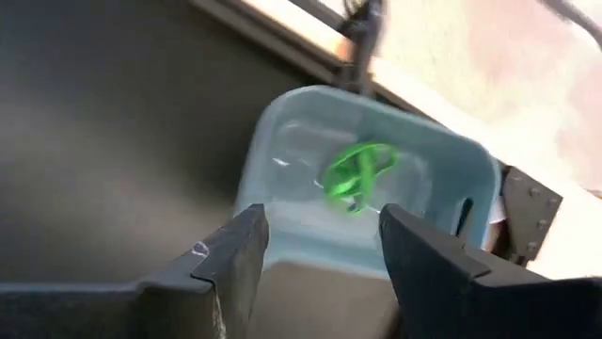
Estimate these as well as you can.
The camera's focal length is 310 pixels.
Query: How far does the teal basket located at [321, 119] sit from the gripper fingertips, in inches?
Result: 4.9
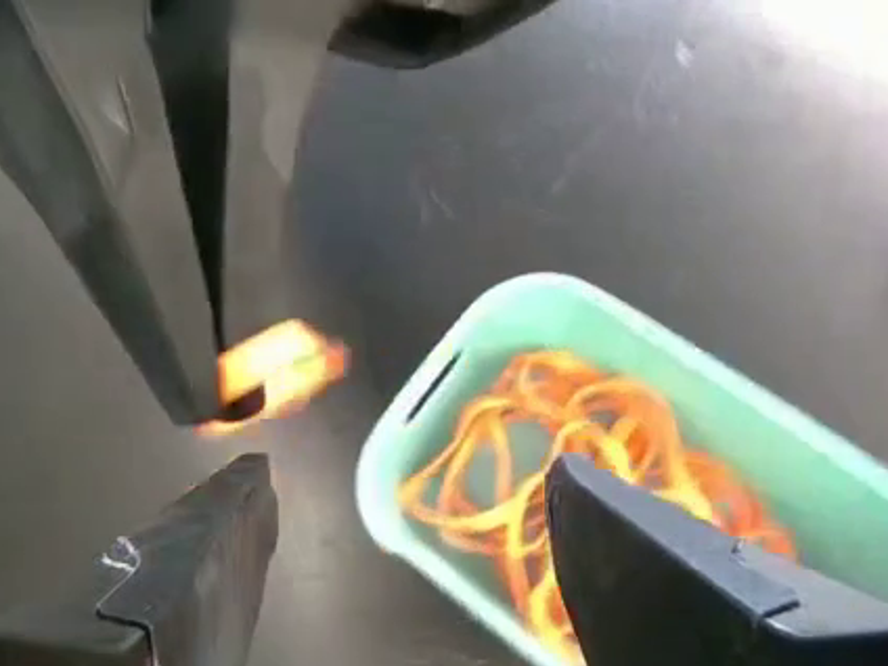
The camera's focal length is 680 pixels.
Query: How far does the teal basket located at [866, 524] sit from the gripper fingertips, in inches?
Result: 6.8
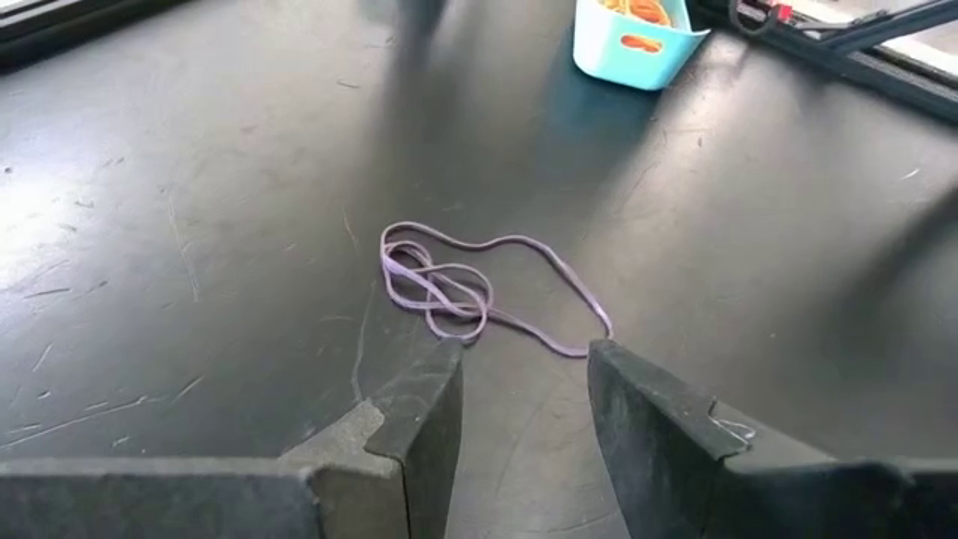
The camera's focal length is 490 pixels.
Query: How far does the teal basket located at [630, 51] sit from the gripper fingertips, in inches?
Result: 13.8
